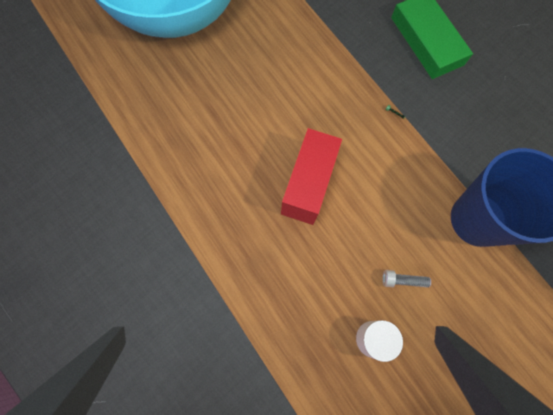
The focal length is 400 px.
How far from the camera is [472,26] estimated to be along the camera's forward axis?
455mm

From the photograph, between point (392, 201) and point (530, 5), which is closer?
point (392, 201)

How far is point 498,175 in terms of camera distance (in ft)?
1.176

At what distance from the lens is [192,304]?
0.364 m

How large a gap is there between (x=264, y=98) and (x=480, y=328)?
305 millimetres

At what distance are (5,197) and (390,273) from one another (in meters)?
0.373

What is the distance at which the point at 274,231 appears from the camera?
384 mm

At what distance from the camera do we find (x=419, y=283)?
0.362m

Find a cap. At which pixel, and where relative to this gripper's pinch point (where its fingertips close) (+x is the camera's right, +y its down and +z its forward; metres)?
[379, 340], offset (0.084, 0.064, 0.188)

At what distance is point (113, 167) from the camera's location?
15.73 inches

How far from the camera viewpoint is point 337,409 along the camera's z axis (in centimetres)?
34.2

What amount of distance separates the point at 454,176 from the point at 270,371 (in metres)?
0.259

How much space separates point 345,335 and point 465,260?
13.6 centimetres

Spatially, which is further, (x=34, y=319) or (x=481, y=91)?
(x=481, y=91)

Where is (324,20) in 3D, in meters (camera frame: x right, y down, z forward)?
(0.054, -0.212, 0.453)

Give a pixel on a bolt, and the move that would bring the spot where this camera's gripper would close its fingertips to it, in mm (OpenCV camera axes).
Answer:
(404,279), offset (115, 21, 222)

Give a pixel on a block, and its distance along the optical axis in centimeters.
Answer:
(310,176), 35.5 centimeters

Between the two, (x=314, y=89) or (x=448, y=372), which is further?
(x=314, y=89)

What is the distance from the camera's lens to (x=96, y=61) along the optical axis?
1.416 ft

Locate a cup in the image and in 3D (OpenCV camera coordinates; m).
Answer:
(510, 200), at (0.220, -0.007, 0.376)

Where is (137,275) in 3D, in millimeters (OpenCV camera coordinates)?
(-129, 63, 371)
